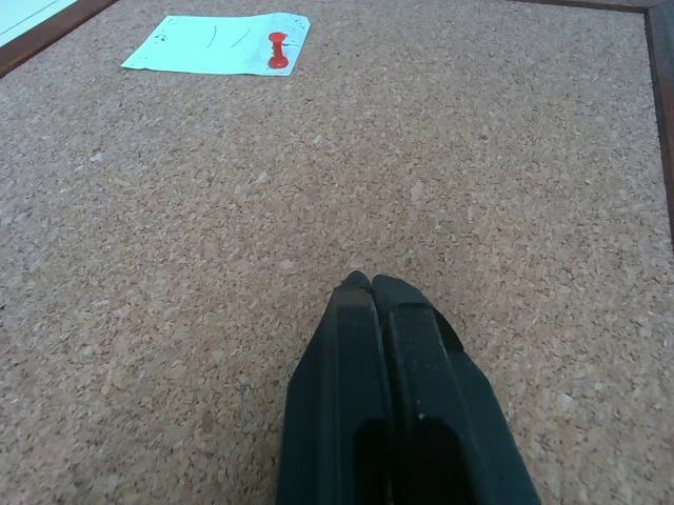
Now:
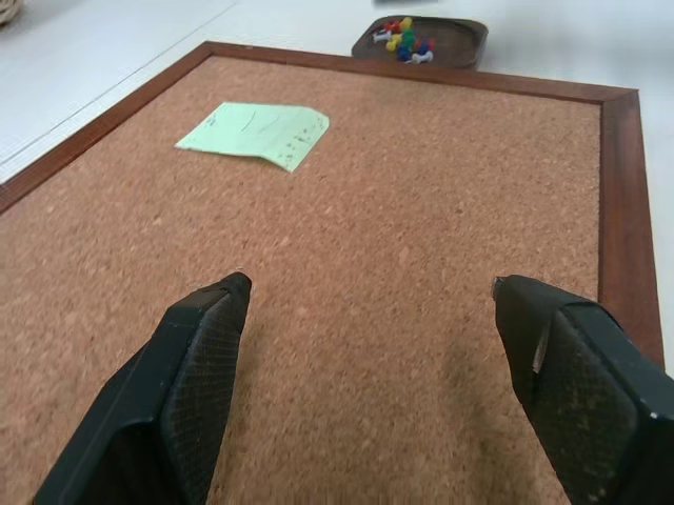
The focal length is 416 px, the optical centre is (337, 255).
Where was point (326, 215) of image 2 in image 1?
[315, 144]
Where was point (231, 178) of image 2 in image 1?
[192, 103]
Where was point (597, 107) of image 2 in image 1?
[640, 16]
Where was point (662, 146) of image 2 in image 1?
out of view
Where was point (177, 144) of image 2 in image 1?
[124, 65]
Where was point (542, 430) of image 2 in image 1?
on the gripper
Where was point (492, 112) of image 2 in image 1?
[512, 23]
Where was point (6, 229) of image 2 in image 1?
out of view
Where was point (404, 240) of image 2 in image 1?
[416, 173]
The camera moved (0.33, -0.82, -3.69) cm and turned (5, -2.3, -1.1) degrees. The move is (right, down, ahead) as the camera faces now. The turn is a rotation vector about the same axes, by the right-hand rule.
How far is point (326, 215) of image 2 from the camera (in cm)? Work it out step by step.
Same point in image 1: (315, 144)
Lens distortion: small
Without the rotation = (315, 144) rotated by (-5, 2.3, 1.1) degrees = (334, 182)
Disparity in y = 182 − 215 = -33 px
Pixels from centre = 182 − 255 = -73 px
Depth = (focal length × move down − pixels from centre × move ahead) ÷ disparity = (416 × (-0.82) − (-73) × (-3.69)) ÷ (-33) = (-341.12 − 269.37) ÷ (-33) = -610.49 ÷ (-33) = 18.5 cm
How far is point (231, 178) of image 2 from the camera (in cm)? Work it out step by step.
Same point in image 1: (192, 103)
Lens distortion: small
Without the rotation = (192, 103) rotated by (-5, 2.3, 1.1) degrees = (217, 142)
Disparity in y = 142 − 178 = -36 px
Pixels from centre = 142 − 255 = -113 px
Depth = (focal length × move down − pixels from centre × move ahead) ÷ disparity = (416 × (-0.82) − (-113) × (-3.69)) ÷ (-36) = (-341.12 − 416.97) ÷ (-36) = -758.09 ÷ (-36) = 21.1 cm
